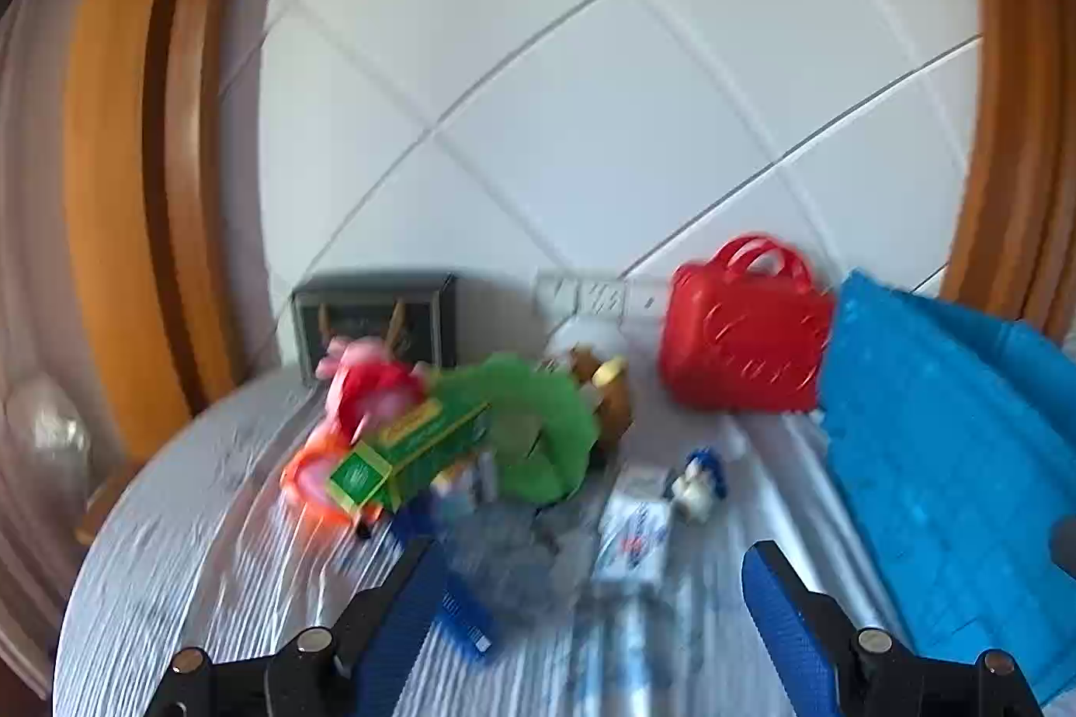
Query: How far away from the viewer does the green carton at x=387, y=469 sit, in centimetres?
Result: 43.0 cm.
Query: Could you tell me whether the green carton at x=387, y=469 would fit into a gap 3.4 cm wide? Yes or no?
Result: No.
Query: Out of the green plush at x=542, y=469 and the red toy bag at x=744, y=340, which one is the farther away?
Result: The red toy bag.
